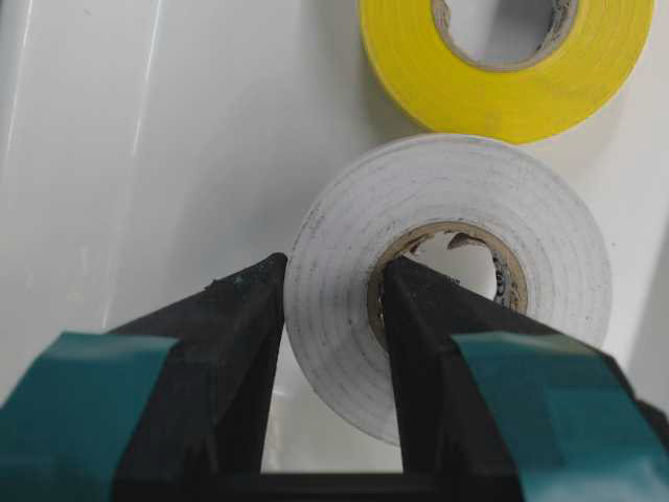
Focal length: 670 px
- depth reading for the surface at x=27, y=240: 6.7 in
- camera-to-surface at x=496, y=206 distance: 5.0 in
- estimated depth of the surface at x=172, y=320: 4.5 in
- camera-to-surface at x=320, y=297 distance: 5.2 in
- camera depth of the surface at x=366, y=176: 5.0 in
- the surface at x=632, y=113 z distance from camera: 7.5 in
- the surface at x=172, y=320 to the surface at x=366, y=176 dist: 1.8 in
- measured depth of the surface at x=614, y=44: 6.7 in
